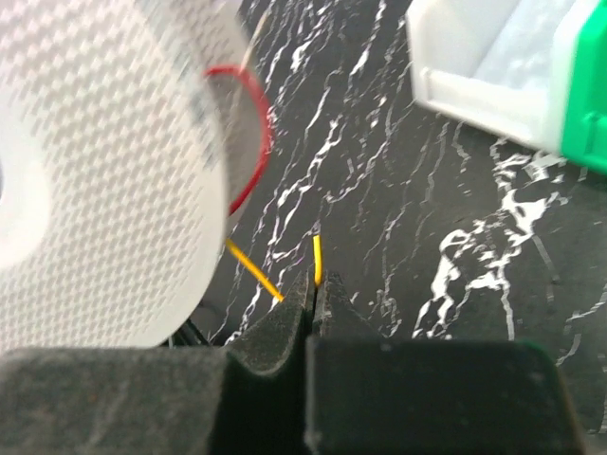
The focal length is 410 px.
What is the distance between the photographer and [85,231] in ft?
0.470

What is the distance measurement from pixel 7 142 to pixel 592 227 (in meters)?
0.267

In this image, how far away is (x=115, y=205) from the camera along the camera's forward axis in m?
0.138

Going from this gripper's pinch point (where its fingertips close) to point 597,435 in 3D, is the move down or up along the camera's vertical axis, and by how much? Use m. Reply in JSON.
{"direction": "down", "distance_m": 0.084}

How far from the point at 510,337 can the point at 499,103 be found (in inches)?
5.53

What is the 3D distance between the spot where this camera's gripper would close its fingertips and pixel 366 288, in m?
0.186

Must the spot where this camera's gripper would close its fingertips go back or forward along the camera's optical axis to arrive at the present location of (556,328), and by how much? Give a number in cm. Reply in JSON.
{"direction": "forward", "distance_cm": 6.7}

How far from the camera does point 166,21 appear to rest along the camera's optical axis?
11.4 centimetres

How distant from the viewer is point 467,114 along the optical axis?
0.864ft

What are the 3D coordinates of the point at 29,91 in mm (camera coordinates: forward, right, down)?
(123, -77, -39)

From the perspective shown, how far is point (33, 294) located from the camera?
15.7cm

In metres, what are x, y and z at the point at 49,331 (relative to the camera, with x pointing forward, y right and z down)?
(0.163, -0.096, 0.039)

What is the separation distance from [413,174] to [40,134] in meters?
0.257

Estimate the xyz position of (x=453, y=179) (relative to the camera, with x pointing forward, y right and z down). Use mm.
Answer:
(294, 111, -35)

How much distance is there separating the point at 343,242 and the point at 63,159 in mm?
257

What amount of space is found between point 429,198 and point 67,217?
240 mm

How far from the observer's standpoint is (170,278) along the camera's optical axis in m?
0.150

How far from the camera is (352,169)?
381 millimetres

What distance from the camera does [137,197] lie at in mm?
137

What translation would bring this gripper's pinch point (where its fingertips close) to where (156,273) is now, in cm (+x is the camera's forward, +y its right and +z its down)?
(0.0, -5.7, -0.3)

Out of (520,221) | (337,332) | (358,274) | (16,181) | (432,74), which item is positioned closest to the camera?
(337,332)

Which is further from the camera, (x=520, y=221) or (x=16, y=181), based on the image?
(x=520, y=221)

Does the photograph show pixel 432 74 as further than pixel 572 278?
Yes

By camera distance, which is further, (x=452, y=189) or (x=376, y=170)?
(x=376, y=170)

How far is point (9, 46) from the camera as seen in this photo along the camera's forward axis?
0.119m

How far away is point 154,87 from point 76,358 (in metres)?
0.103

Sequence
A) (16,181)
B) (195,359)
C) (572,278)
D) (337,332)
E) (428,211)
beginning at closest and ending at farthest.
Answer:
(195,359), (337,332), (16,181), (572,278), (428,211)
